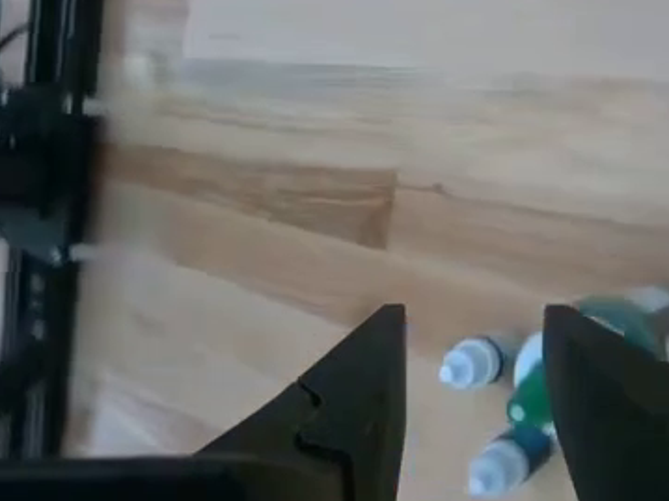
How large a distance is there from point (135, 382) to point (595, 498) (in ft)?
1.345

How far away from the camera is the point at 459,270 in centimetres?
26.6

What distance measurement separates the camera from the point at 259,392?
36.0 cm

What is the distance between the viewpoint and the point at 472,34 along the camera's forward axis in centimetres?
25.6

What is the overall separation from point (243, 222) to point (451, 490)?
0.614 feet

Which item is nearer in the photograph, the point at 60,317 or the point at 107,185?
the point at 107,185

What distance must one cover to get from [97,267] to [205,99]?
0.171 metres

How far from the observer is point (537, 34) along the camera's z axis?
0.774 feet

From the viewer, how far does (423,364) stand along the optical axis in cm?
28.1

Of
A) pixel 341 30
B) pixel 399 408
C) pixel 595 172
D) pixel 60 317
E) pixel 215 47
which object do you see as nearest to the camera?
pixel 399 408

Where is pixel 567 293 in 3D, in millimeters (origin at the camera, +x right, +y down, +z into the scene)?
(93, 17, 232)

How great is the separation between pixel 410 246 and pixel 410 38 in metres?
0.098

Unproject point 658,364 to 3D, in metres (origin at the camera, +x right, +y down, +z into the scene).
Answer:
(0.043, 0.015, 0.076)

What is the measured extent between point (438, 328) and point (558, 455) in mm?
73

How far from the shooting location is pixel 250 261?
361 mm

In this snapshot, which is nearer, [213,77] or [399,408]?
[399,408]

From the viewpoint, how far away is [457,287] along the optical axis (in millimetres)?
267

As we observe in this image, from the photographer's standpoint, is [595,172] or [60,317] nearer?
[595,172]

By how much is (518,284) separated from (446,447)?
0.085 metres

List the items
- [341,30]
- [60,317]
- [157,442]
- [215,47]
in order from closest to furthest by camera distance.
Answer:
[341,30] → [215,47] → [157,442] → [60,317]

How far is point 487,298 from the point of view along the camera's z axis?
0.843 ft

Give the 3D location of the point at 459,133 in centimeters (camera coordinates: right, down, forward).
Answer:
(5.6, -5.2, 26.3)

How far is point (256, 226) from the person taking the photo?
1.170 ft
